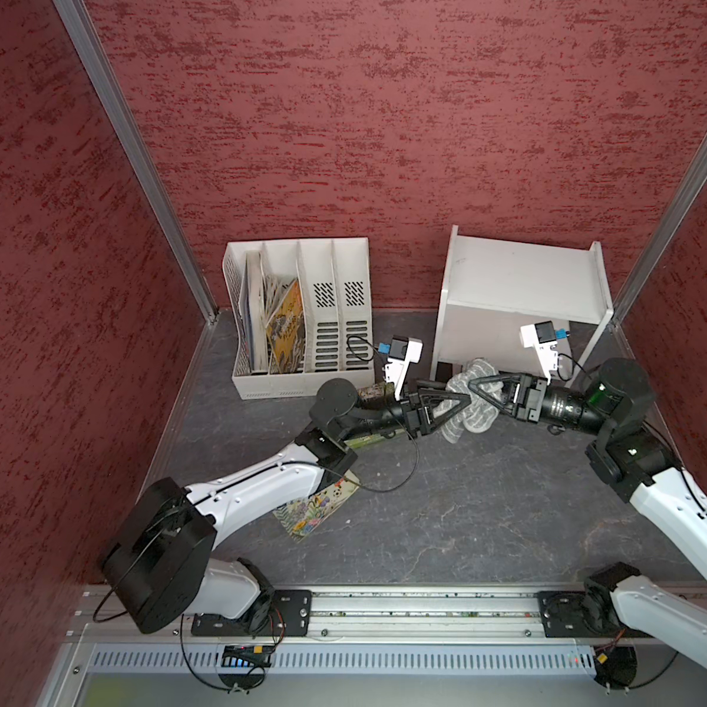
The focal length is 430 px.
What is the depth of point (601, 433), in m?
0.551
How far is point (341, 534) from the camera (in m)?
0.846
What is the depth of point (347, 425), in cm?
59.2
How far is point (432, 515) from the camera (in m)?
0.871
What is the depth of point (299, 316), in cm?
103.5
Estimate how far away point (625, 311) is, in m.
1.238
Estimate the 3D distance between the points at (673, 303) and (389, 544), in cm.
87.2
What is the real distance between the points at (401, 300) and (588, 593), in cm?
83.6
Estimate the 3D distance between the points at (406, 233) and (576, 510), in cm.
73.4
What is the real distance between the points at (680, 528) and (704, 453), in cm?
57.2
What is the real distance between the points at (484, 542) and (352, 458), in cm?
38.4
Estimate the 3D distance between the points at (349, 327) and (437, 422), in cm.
61.2
